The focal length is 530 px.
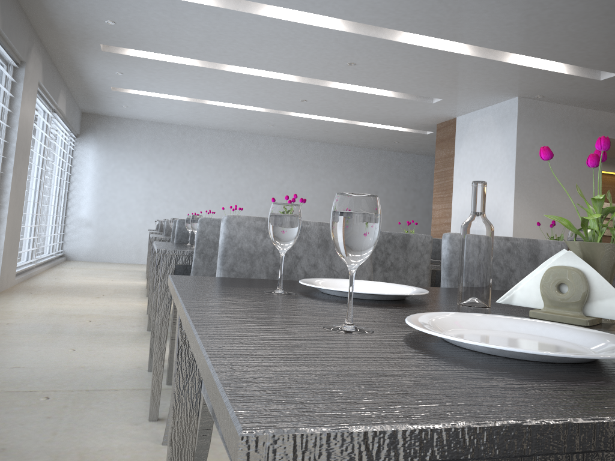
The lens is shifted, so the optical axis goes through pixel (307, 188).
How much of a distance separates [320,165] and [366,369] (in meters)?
9.87

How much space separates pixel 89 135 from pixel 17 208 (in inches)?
163

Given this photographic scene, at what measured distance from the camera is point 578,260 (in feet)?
2.42

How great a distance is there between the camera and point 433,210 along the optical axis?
306 inches

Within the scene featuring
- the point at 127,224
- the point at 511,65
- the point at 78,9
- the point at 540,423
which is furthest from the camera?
the point at 127,224

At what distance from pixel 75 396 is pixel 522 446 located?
2.27 m

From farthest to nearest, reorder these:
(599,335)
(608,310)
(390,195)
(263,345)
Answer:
(390,195) → (608,310) → (599,335) → (263,345)

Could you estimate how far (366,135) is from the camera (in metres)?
9.20

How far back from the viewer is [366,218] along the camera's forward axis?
527 mm

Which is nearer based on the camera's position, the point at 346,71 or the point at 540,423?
the point at 540,423

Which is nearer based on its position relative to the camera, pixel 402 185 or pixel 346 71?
pixel 346 71

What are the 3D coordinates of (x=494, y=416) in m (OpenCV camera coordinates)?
(0.11, 0.13, 0.30)

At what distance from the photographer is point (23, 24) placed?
4692mm

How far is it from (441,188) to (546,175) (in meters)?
1.66

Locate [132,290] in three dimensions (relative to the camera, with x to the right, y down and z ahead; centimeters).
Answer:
(-184, 107, 558)

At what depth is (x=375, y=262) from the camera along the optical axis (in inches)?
80.5

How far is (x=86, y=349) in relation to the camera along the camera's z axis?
9.67ft

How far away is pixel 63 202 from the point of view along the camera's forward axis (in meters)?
8.84

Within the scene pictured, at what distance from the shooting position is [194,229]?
224 centimetres

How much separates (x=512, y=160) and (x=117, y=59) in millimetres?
4639

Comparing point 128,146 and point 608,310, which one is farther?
point 128,146

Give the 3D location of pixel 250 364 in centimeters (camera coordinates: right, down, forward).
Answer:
(-4, 12, 37)

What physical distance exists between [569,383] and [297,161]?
32.0 feet
